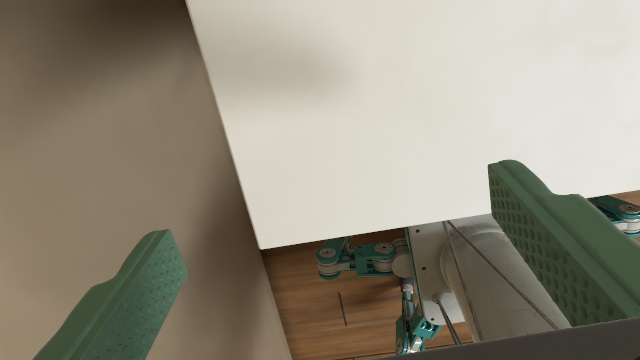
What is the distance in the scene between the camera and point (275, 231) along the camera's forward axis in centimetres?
24.8

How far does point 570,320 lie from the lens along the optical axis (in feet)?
0.32

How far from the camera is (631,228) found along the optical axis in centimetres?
95.8

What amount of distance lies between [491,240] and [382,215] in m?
0.71

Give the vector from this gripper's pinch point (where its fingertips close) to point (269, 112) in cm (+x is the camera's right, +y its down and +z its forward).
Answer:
(-2.9, -4.9, 6.8)

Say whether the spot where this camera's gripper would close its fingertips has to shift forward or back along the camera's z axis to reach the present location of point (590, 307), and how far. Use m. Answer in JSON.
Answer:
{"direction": "back", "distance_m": 0.064}

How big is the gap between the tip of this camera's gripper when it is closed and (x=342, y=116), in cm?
8.3

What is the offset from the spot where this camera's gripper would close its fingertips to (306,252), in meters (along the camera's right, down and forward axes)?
(-0.043, 0.203, 1.143)

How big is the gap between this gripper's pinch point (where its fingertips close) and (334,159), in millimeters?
82

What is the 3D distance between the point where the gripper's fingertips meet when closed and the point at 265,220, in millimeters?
100

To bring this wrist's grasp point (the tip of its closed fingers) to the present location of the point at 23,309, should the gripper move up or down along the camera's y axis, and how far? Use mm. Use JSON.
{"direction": "down", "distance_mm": 108}

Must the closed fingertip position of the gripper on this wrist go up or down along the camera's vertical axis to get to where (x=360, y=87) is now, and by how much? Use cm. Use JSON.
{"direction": "up", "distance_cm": 6.0}

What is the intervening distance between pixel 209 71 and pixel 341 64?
0.07 metres

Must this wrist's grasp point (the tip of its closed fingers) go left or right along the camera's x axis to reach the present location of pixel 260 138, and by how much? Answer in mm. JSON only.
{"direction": "left", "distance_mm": 34}

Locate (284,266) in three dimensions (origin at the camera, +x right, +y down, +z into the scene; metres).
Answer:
(-0.108, 0.264, 1.318)

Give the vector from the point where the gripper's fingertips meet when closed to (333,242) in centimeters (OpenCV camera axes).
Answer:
(3.1, 14.0, 91.8)

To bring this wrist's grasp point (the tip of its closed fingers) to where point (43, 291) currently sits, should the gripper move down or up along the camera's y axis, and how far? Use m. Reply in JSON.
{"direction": "down", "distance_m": 0.099}

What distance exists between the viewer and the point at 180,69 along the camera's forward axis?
0.91 meters

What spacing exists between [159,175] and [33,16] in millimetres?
305

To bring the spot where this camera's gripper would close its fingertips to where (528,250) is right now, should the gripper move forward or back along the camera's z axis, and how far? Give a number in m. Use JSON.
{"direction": "back", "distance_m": 0.033}
